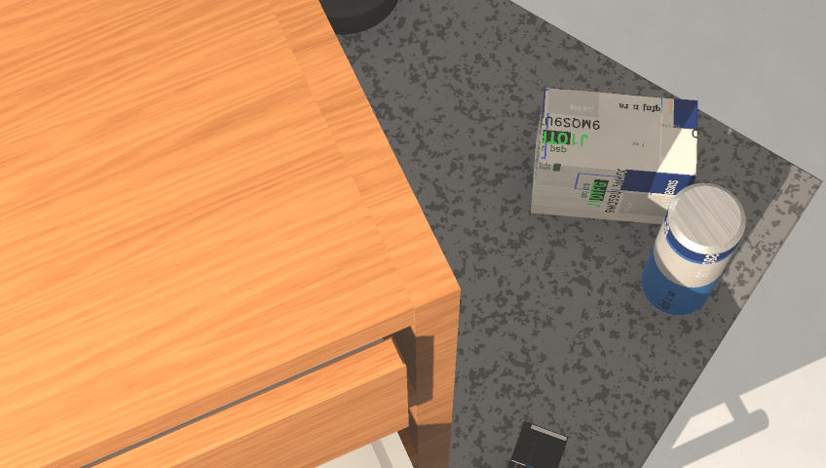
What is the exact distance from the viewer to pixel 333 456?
56.4 cm

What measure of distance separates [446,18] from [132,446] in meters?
0.723

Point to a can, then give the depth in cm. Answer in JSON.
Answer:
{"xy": [693, 248], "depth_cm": 94.1}

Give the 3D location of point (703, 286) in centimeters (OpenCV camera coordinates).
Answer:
(20.9, 3.7, 100.1)

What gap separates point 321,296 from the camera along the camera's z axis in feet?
1.587

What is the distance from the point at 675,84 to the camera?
186.8 centimetres

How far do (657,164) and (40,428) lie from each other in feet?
2.071

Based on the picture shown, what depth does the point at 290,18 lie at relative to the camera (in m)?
0.526

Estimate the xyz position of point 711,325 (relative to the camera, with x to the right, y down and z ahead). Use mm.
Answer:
(227, 69, 1058)

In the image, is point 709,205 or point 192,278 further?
point 709,205

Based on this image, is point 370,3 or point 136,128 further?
point 370,3

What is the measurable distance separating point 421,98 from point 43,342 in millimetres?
686

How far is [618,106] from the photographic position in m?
1.027

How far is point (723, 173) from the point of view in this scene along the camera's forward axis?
1.107m

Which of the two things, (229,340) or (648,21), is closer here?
(229,340)

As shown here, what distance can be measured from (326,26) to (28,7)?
0.374ft

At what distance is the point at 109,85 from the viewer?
20.33 inches

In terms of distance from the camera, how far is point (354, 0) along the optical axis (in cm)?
113.0
